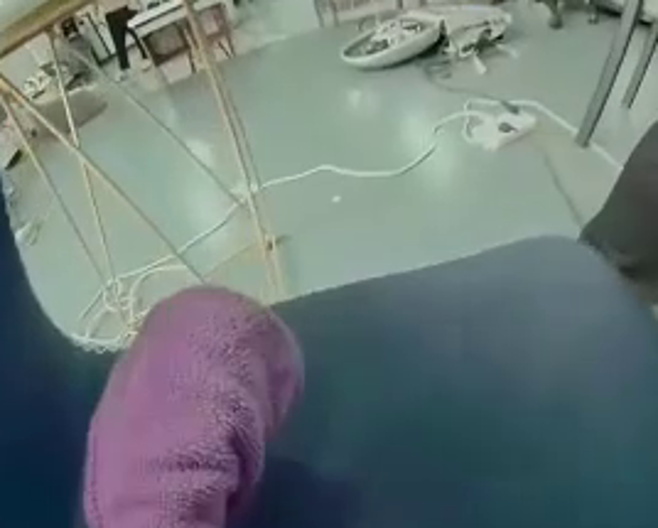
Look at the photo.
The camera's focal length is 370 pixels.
1. I need to know which is nearer the camera, point (33,227) or point (340,197).
Point (340,197).
2. which is nearer, point (82,320) or point (450,153)
Point (82,320).
3. Check which of point (342,190) and point (173,114) is farther from the camera.
Point (173,114).
4. What's the distance to point (212,187) from the camera position (cm)?
120.6 centimeters.
